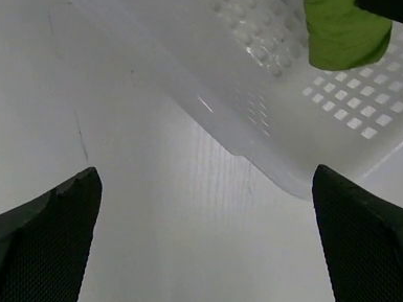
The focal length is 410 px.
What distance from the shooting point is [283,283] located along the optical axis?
1.129 feet

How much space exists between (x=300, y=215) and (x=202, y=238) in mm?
79

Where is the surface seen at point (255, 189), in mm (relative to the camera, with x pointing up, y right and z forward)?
(-29, 41, 318)

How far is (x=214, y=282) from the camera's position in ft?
1.113

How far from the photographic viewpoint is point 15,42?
0.896 feet

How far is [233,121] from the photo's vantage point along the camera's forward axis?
0.199m

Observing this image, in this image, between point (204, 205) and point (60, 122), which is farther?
point (204, 205)

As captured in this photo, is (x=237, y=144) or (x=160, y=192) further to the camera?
(x=160, y=192)

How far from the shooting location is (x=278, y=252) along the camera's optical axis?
33.5cm

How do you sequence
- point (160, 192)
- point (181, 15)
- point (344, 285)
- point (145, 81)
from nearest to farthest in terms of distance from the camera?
point (344, 285), point (181, 15), point (145, 81), point (160, 192)

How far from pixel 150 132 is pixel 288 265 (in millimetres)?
157

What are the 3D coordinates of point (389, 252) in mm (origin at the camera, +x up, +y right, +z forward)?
(-21, 39, 86)

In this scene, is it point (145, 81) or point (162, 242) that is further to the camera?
point (162, 242)

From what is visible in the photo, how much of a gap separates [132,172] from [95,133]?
0.039 m

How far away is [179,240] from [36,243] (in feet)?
0.770

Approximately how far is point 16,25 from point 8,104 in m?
0.055

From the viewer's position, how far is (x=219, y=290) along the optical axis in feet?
1.121

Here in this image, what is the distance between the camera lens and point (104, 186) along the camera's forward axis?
308mm

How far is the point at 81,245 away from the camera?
0.425 ft

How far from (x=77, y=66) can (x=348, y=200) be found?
0.223 metres

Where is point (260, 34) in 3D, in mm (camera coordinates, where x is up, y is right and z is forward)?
(81, 40, 280)

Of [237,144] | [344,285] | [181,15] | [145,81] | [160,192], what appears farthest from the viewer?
[160,192]

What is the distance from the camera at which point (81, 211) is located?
129mm
